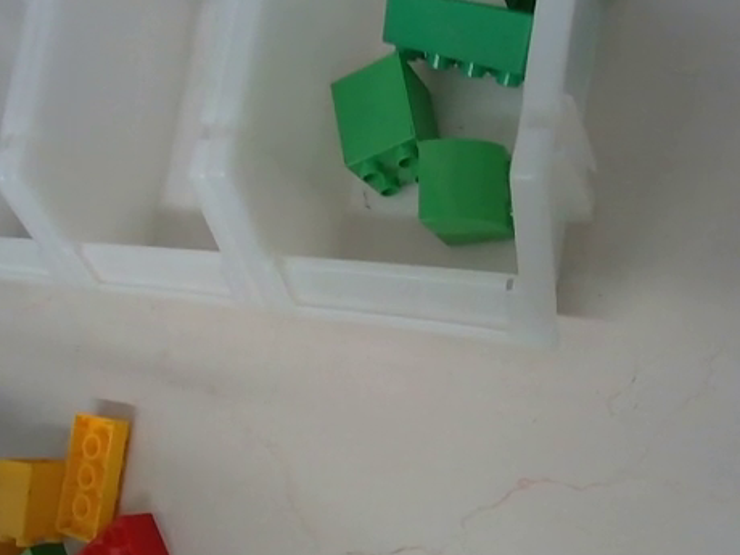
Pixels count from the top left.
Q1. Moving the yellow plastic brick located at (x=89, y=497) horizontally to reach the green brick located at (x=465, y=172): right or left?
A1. right

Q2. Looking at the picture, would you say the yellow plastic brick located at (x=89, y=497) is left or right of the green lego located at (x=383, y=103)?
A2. left

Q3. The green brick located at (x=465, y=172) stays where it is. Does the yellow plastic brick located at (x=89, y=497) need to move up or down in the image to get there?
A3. up

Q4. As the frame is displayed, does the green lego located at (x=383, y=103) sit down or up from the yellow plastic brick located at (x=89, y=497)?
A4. up

